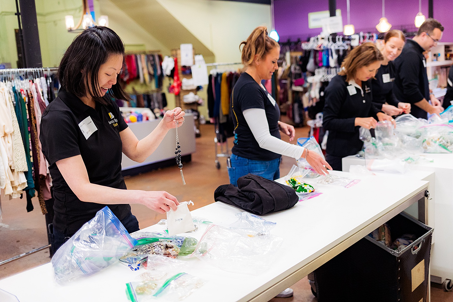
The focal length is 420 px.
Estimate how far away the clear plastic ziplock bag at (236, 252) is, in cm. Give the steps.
Opposite edges: (198, 243), (274, 257)
Real span ≈ 28.6 cm
Span in pixels = sqrt((274 - 198)^2 + (257 - 243)^2) = 77 px
Depth = focal length * real span / span in pixels = 420 * 28.6 / 77 = 156.0 cm
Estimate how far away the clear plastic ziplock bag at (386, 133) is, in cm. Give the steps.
Opposite edges: (386, 120), (386, 145)
Real span ≈ 17.8 cm
Span in pixels = 145 - 120 = 25 px
Depth = focal length * real span / span in pixels = 420 * 17.8 / 25 = 299.0 cm
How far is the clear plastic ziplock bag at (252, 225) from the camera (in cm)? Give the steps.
Opposite edges: (235, 215), (269, 229)
Real span ≈ 15.8 cm
Span in pixels = sqrt((269 - 235)^2 + (229 - 215)^2) = 37 px
Depth = focal length * real span / span in pixels = 420 * 15.8 / 37 = 179.4 cm
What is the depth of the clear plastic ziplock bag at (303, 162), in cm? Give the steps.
Opposite edges: (311, 136), (311, 177)
Real span ≈ 25.3 cm
Span in pixels = 177 - 136 = 41 px
Depth = focal length * real span / span in pixels = 420 * 25.3 / 41 = 259.2 cm
